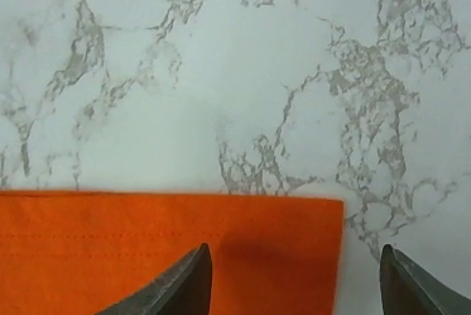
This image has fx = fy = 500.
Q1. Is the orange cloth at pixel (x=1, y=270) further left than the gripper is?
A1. Yes

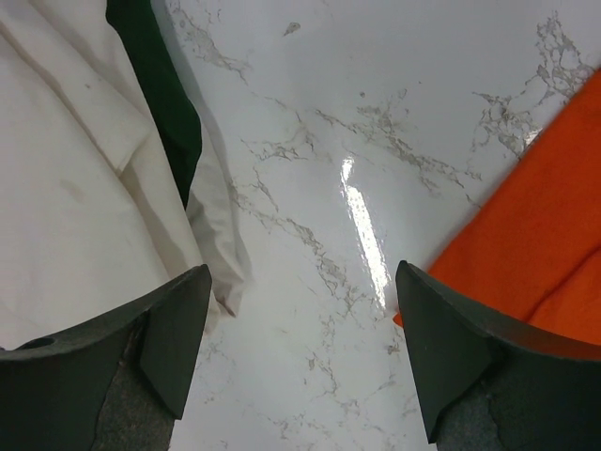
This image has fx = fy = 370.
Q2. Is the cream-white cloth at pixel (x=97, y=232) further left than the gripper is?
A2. Yes

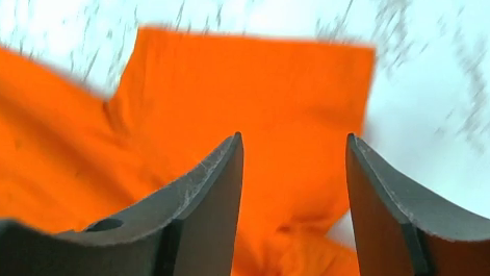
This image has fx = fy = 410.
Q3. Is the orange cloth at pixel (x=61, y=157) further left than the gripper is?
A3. Yes

